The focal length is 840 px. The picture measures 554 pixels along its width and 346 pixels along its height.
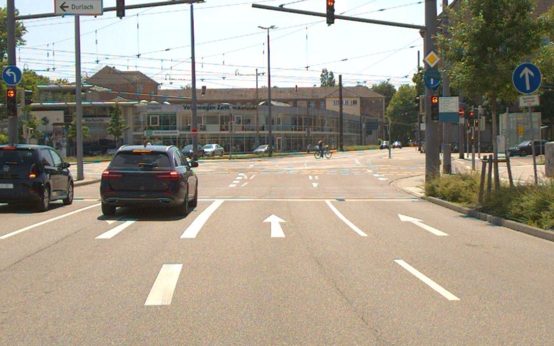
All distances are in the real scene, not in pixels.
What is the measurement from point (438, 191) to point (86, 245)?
45.5 ft

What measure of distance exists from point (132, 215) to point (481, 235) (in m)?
7.95

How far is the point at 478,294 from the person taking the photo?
28.9 feet

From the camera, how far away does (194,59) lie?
75438mm

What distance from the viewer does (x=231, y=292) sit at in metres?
8.94

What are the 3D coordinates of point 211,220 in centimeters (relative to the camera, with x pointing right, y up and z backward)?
(-135, -94, -1734)

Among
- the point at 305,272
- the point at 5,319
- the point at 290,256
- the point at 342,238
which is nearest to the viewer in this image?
the point at 5,319

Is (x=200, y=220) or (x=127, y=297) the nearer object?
(x=127, y=297)

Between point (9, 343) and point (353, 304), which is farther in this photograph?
point (353, 304)

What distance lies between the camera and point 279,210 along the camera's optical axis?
2025 cm

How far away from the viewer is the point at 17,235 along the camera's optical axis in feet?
46.9

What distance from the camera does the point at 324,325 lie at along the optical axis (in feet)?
23.8

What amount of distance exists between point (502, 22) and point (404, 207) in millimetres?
5097

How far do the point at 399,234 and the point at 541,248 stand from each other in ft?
9.49

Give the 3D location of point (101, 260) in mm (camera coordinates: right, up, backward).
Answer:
(-2326, -1106, -11244)

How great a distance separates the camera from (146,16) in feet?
106

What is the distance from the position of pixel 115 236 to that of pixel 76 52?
69.8 feet

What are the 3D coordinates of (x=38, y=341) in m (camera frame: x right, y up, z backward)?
(-1.88, -1.26, -6.69)

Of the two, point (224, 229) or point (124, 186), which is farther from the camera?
point (124, 186)

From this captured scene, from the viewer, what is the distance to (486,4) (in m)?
19.6

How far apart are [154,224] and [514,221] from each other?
23.0 feet

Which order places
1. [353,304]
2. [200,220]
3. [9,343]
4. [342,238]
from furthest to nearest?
[200,220]
[342,238]
[353,304]
[9,343]

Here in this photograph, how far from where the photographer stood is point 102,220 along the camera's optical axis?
17.2m
